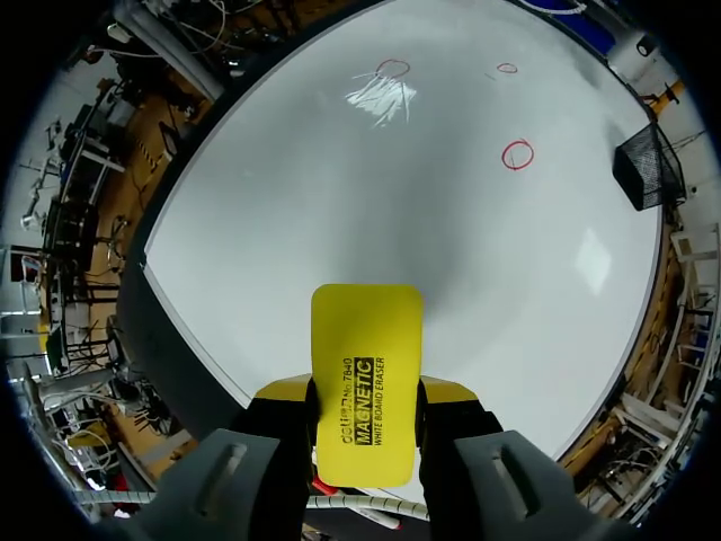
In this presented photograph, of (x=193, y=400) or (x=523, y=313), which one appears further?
(x=193, y=400)

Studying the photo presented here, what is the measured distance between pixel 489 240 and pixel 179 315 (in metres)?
0.323

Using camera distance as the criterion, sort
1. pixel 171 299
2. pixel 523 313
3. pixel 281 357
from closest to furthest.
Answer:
pixel 523 313, pixel 281 357, pixel 171 299

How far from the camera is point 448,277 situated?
17.4 cm

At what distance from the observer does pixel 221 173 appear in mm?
207

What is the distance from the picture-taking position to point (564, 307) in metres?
0.158

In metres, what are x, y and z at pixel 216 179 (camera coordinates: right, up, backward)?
(-0.163, 0.105, -0.207)

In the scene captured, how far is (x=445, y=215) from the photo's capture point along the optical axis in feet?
0.578

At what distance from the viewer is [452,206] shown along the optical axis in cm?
17.6

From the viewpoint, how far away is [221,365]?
19.8 centimetres

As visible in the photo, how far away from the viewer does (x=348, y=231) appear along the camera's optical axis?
0.185 meters

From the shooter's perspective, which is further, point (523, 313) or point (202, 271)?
point (202, 271)

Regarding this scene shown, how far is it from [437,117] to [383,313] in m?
0.193

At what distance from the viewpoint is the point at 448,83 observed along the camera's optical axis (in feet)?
0.587

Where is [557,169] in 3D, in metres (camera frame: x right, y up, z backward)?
(0.191, 0.106, -0.162)

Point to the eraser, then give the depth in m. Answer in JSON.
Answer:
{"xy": [366, 373], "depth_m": 0.087}

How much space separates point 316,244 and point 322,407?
132 mm

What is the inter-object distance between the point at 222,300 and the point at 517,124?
0.345 meters
